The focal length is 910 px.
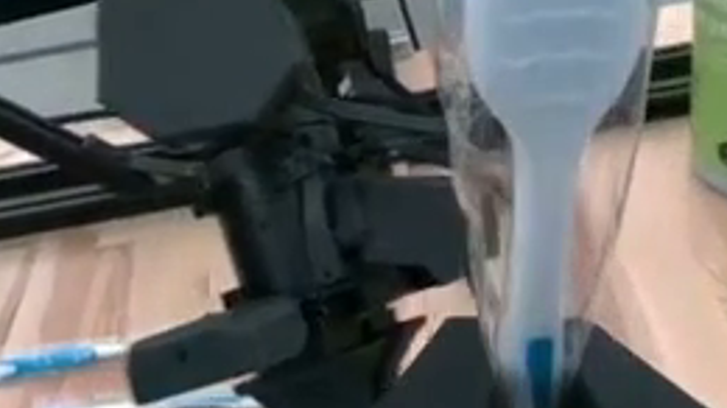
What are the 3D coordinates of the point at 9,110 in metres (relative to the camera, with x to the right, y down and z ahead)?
(-0.243, -0.065, 0.648)

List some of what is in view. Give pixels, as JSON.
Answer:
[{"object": "wrapped toothbrush", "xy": [524, 29]}]

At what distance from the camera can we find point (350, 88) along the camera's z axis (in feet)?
2.168

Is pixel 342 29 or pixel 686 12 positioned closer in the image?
pixel 342 29

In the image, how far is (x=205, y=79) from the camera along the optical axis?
11.04 inches

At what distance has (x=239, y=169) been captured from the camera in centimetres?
33.6

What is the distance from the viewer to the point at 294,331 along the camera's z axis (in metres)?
0.302

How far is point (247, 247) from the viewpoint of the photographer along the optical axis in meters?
0.343

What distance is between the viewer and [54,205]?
696 mm

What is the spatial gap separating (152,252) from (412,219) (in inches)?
13.86

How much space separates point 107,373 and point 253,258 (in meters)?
0.259

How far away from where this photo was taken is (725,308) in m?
0.507

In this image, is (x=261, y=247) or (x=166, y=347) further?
(x=261, y=247)

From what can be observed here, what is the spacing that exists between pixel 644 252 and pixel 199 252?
0.985 ft

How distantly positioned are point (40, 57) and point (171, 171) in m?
2.407

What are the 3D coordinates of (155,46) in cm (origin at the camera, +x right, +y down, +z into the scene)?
(-6.3, -4.8, 28.2)

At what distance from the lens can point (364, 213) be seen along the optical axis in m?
0.343
